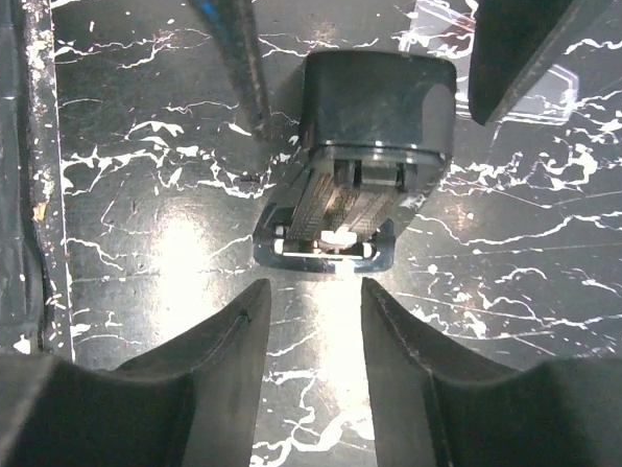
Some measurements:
How far do you reckon pixel (105, 295) is from pixel (555, 73) in meters?
=> Around 0.370m, point to point.
Quick one: pixel (361, 90) nearer the lens than pixel (589, 331)? Return a boolean.
=> True
What distance is pixel (498, 193) from the camera at in meters?
=> 0.303m, roughly.
How far does pixel (555, 73) lie from the point of view of this shot in meters?
=> Looks like 0.309m.
What's the length of the vector from pixel (119, 230) to pixel (454, 28) in meters?
=> About 0.286m apart.
Depth to pixel (119, 230), please. Measure in meters.
=> That's 0.286m.
distance camera pixel (105, 295)
Measure in meters.
=> It's roughly 0.284m from the lens.
Camera-to-pixel (454, 28) range in meters?
=> It's roughly 0.305m from the lens.
